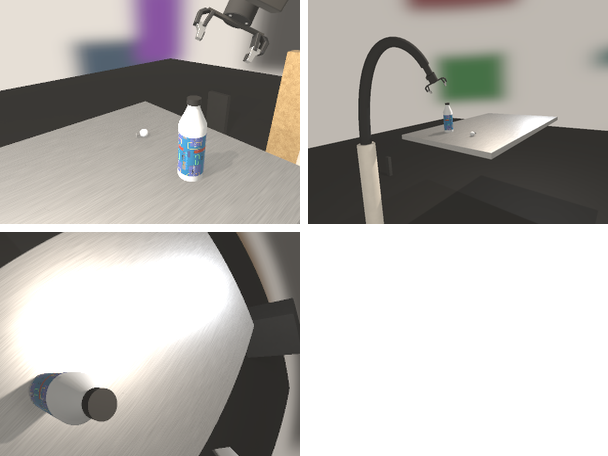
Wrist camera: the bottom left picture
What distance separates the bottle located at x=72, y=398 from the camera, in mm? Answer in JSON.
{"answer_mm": 190}
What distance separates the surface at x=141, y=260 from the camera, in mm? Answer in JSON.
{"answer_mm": 518}
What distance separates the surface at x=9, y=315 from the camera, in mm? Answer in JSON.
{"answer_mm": 295}
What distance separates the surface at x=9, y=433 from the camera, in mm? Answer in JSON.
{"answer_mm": 266}
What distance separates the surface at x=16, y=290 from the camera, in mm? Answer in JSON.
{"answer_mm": 307}
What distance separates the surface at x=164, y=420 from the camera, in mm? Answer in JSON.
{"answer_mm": 497}
